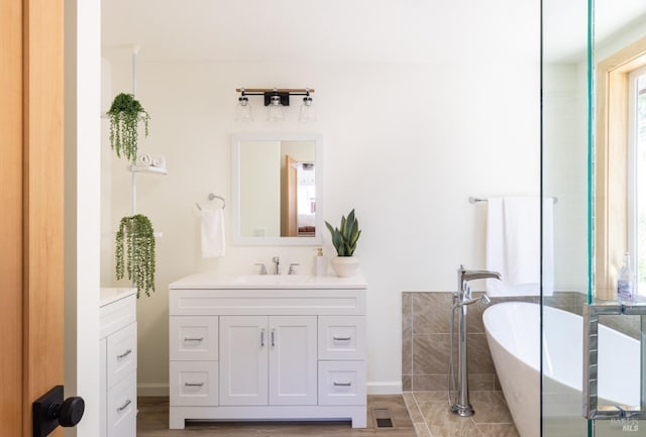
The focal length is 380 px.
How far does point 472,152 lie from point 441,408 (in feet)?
6.25

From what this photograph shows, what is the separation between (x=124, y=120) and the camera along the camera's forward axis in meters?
2.32

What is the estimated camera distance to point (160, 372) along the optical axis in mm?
2914

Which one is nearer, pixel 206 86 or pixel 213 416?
pixel 213 416

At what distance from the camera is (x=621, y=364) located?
709mm

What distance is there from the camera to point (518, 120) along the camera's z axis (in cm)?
298

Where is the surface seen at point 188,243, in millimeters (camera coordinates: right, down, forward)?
(-1047, 196, 2953)

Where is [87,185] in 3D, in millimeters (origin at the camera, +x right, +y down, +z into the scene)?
(-521, -74, 840)

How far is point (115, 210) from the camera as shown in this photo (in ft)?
9.58

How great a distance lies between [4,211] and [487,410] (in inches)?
117

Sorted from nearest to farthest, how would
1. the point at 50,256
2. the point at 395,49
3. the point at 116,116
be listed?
the point at 50,256, the point at 116,116, the point at 395,49

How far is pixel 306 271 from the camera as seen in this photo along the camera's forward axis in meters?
2.97

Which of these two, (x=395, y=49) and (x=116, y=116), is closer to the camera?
(x=116, y=116)

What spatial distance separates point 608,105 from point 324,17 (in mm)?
1968

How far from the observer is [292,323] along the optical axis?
2.43 metres

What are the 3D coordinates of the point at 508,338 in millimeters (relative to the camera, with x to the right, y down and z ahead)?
(1286, 834, 2639)

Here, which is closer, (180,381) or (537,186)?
(180,381)

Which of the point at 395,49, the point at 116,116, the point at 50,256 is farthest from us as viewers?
the point at 395,49

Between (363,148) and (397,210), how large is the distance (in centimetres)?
55

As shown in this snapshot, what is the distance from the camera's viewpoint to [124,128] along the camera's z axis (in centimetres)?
234

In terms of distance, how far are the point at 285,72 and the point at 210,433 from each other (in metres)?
2.58

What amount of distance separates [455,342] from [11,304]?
2867 millimetres

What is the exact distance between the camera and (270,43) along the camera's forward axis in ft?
8.73
